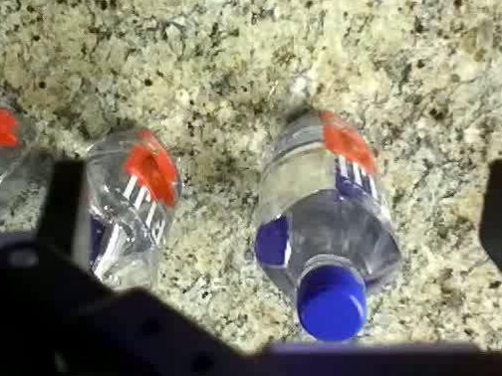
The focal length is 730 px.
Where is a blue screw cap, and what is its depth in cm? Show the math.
Location: (330, 292)
Endpoints: (297, 302), (366, 302)
Size in the image = 366 - 297 = 69 px
Real size ≈ 3.0 cm
Distance from the camera = focal length · real size / size in the image = 730 · 3.0 / 69 = 31.7 cm
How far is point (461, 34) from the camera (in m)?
0.447
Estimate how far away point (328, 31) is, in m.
0.460
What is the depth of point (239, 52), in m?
0.474
